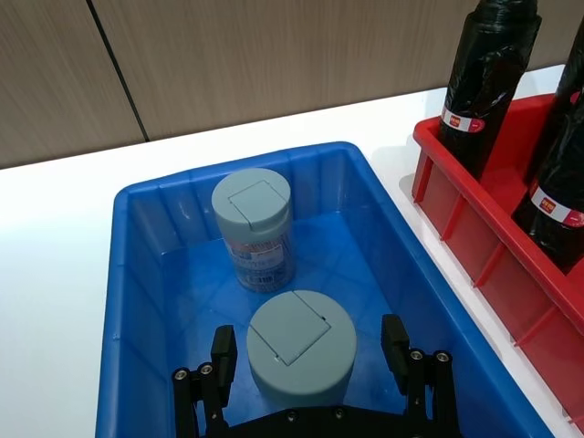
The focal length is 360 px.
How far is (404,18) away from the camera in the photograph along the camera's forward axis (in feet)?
1.29

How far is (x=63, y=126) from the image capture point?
1.216ft

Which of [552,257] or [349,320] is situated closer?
[349,320]

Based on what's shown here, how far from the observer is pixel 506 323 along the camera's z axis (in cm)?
23.8

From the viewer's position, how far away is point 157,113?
0.39 metres

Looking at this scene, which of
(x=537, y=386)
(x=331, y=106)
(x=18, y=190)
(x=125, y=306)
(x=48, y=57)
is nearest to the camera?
(x=125, y=306)

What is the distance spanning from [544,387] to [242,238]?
8.00 inches

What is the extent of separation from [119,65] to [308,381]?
0.34 m

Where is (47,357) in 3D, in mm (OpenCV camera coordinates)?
(-168, 97, 242)

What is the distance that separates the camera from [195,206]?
265 millimetres

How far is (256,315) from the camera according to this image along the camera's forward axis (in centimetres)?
17.0

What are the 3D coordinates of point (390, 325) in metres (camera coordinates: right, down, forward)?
(0.045, 0.052, 0.168)

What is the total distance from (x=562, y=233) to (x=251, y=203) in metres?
0.17

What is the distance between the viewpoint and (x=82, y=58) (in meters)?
0.33

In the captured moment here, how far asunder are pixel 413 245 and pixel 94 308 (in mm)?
232

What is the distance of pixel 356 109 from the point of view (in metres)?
0.44

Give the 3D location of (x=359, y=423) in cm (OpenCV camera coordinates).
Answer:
(2.3, 7.2, 12.3)

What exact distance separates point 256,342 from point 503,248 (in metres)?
0.16

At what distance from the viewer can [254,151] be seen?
15.34 inches

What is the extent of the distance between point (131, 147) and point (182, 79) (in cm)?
9.7

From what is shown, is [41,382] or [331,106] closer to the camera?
[41,382]

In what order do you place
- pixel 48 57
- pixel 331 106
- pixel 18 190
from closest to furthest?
pixel 48 57
pixel 18 190
pixel 331 106

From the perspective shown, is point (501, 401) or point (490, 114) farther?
point (490, 114)
